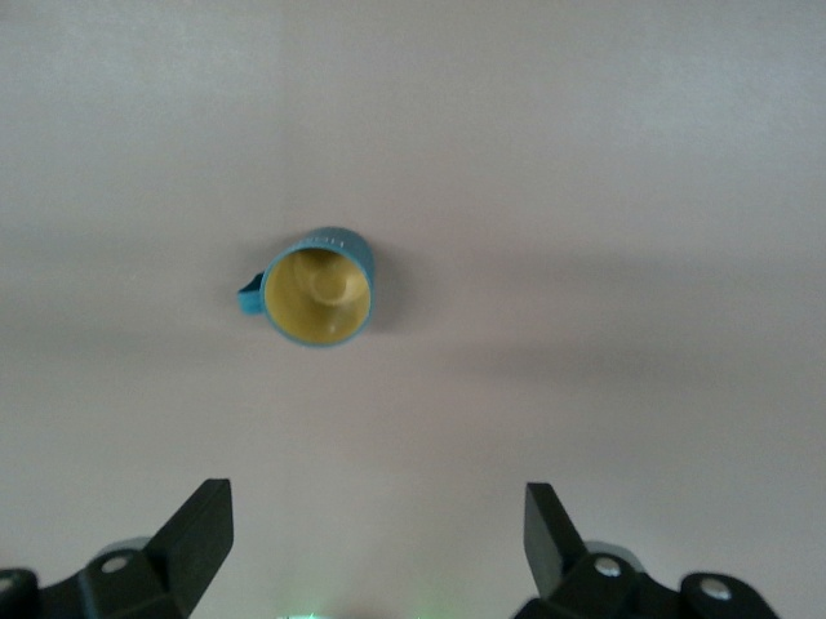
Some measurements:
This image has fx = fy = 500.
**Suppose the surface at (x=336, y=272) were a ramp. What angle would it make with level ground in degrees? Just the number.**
1

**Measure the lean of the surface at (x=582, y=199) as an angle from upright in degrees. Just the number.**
90

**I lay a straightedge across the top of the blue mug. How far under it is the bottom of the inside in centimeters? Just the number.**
9.2

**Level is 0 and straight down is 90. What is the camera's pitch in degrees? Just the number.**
72

